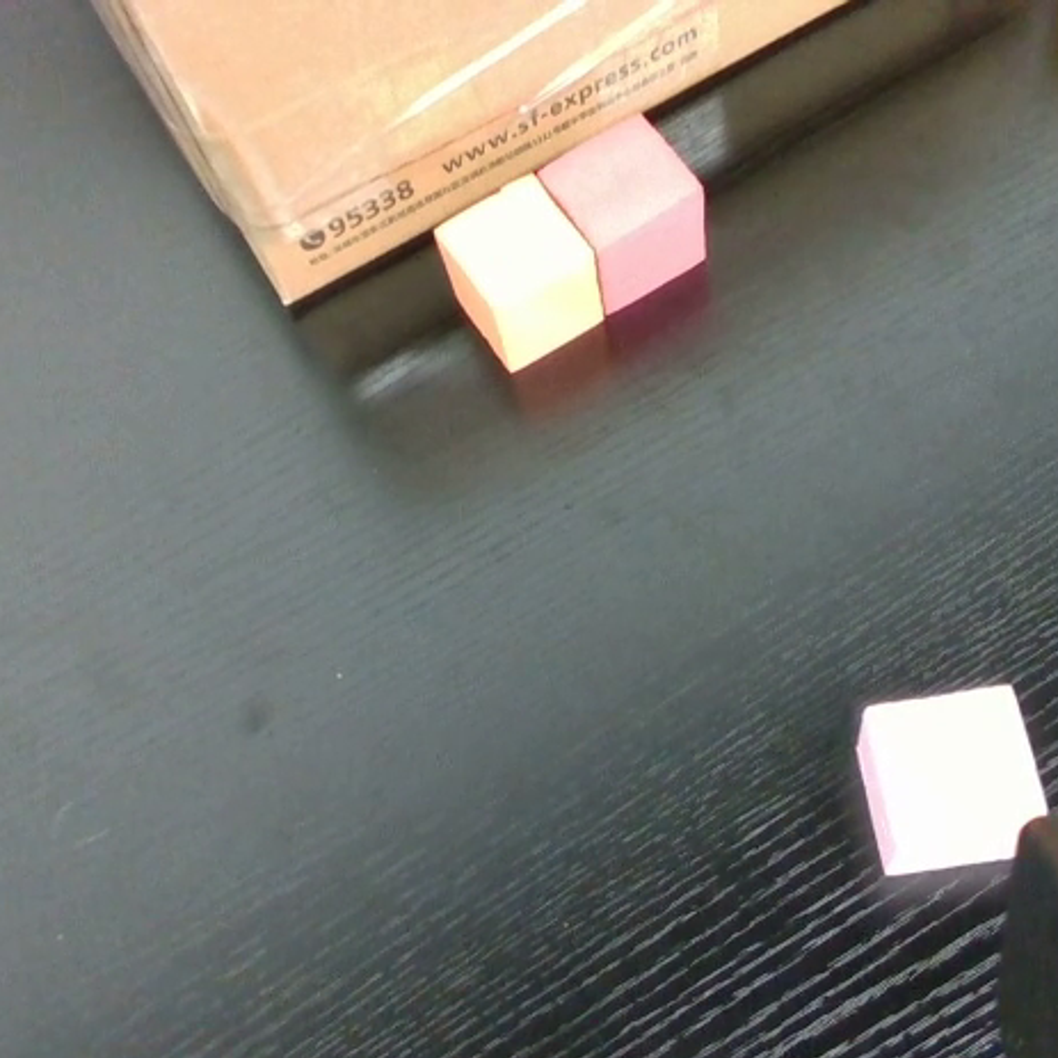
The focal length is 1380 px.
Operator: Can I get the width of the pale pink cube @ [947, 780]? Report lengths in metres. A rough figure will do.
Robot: roughly 0.05 metres
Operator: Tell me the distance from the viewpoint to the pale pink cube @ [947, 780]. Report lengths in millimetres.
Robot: The depth is 336 millimetres.
